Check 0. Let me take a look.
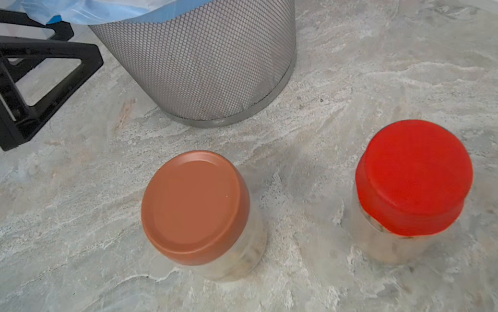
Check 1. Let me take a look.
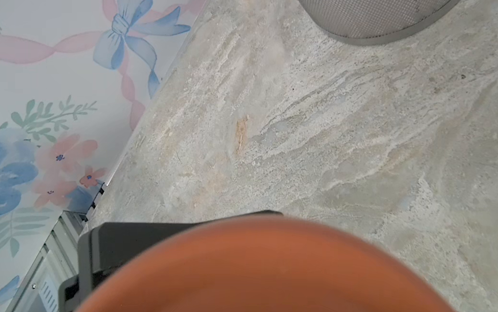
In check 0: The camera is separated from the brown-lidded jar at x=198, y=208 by 24.6 cm.
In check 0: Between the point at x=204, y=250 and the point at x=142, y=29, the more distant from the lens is the point at x=142, y=29.
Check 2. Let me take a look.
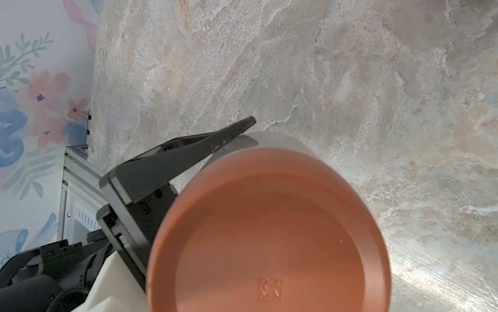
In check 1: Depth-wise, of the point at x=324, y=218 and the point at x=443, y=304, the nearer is the point at x=443, y=304.
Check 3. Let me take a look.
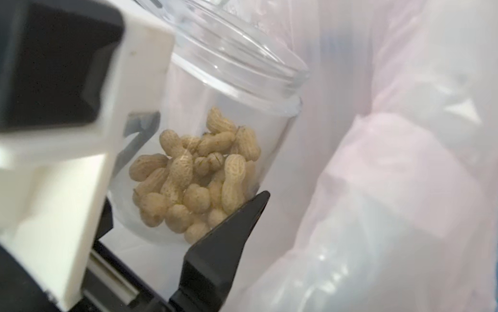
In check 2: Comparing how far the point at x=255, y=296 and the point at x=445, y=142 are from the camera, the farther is the point at x=445, y=142.
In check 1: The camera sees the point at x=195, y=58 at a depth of 55.5 cm.
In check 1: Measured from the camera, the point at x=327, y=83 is 40.5 cm away.
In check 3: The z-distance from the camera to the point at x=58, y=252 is 10.6 cm.
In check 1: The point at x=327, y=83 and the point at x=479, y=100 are 16.6 cm apart.
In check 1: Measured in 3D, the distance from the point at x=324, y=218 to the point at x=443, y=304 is 31.1 cm.
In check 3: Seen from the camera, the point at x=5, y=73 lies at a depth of 7.0 cm.
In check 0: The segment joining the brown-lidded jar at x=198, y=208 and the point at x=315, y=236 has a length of 13.7 cm.
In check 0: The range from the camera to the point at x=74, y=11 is 25.3 cm.
